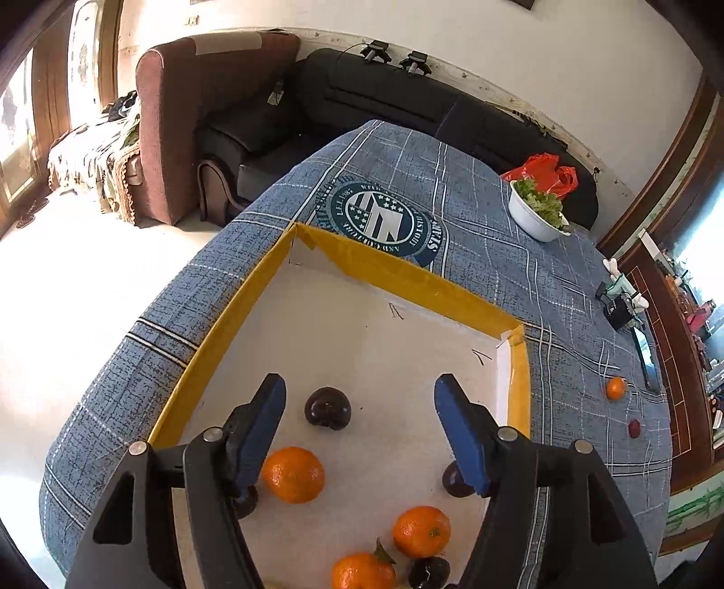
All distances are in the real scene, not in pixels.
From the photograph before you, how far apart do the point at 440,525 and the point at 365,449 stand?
2.90 inches

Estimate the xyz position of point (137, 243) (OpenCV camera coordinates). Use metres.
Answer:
(-1.118, -0.309, 1.033)

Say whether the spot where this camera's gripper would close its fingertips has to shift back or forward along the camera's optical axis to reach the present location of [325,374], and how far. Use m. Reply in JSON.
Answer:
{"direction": "forward", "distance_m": 0.061}

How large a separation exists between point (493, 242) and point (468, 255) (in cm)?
9.0

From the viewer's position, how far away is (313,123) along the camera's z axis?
116.8cm

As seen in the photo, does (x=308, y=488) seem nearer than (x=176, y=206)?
Yes

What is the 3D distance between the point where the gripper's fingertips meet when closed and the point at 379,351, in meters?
0.09

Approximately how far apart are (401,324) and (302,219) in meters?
0.14

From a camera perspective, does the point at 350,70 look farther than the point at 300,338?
Yes

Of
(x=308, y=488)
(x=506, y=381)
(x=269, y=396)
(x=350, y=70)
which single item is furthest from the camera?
(x=350, y=70)

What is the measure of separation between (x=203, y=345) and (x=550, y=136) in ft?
5.81

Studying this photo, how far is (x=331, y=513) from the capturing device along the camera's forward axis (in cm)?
13.8

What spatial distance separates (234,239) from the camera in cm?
23.7

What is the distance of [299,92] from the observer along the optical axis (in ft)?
3.58

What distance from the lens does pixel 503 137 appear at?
42.16 inches

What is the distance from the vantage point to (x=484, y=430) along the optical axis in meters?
0.07

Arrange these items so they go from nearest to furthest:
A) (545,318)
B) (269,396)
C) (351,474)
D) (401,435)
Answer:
(269,396)
(351,474)
(401,435)
(545,318)

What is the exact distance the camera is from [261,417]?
0.08m

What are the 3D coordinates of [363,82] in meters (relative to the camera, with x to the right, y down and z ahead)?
(0.013, -1.085, 1.039)

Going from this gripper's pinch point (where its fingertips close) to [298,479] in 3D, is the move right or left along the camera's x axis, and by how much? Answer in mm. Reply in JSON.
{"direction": "left", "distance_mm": 33}

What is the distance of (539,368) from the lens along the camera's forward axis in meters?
0.26

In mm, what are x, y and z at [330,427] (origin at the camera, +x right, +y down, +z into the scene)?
(-19, 78, 164)

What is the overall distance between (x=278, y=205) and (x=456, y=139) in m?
1.22

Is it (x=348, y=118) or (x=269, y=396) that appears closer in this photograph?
(x=269, y=396)

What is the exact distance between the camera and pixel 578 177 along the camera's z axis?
41.03 inches

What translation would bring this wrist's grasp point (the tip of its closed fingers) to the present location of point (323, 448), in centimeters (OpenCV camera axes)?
(-2.4, 5.8, 3.2)

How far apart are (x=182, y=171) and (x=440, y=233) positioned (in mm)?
1215
